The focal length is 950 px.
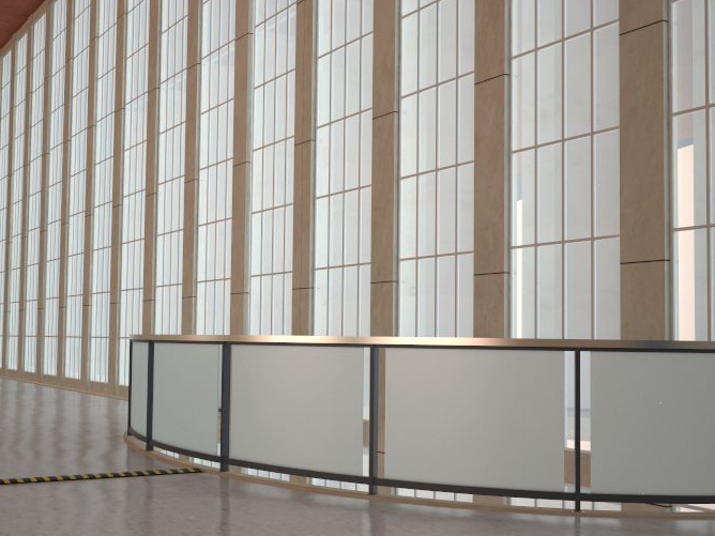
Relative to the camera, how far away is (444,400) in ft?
33.5

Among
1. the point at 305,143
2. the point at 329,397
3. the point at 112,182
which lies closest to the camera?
the point at 329,397

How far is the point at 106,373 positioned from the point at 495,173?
70.3ft

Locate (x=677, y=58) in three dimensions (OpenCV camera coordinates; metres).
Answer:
(4.60, -3.03, 14.18)

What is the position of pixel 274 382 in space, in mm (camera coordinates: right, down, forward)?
(-1005, 1387, 11395)

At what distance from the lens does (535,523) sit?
9.15 meters

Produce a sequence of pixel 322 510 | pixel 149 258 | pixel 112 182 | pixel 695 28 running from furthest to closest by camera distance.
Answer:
1. pixel 112 182
2. pixel 149 258
3. pixel 695 28
4. pixel 322 510

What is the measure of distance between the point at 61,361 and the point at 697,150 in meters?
30.5

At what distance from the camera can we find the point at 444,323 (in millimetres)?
18206

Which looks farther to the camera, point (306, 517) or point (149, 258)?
point (149, 258)

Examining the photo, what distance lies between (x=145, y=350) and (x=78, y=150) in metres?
25.9

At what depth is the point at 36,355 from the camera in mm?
41675

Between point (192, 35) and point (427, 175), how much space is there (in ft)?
42.0

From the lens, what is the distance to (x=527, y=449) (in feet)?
32.5

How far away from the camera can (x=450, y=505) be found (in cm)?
998

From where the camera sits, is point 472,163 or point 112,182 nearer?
point 472,163

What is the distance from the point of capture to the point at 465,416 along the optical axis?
1011 centimetres

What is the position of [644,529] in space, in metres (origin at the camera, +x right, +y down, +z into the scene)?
(2.68, 2.45, 9.04)

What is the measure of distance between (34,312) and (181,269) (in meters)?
17.1

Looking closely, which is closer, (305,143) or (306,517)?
(306,517)

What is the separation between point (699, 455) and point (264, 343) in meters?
4.97

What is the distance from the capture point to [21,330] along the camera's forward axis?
44.1 m

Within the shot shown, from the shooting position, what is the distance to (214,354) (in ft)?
40.2
